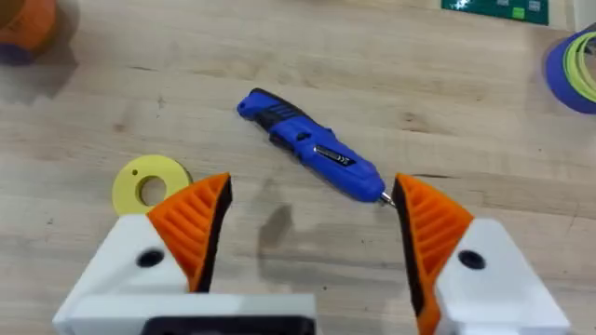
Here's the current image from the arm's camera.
- whats closer to the camera the blue pen-shaped screwdriver @ 312,148 or point 347,60
Reply in plain English.
- The blue pen-shaped screwdriver @ 312,148 is closest.
- Give an estimate of the distance between the blue pen-shaped screwdriver @ 312,148 and point 347,60. Give it in mm. Reply in plain English.
- It's about 154 millimeters.
- What depth does the camera see point 413,42 at? Give it in mm. Reply in plain English.
- Somewhere near 490 millimeters.
- Need depth of point 485,113 from the camera. Give it in mm. Reply in plain English.
- Somewhere near 472 millimeters.
- Depth estimate for point 318,129, please. Give it in mm. Reply in plain English.
- It's roughly 414 millimeters from the lens.
- How far is point 310,101 from where the picture was taken? Give it in mm. Reply in plain English.
- I'd say 460 millimeters.
- If I drew a straight line from point 492,148 to point 310,101, how long would it be? Give it in mm. Reply in plain English.
- Estimated: 254 millimeters.
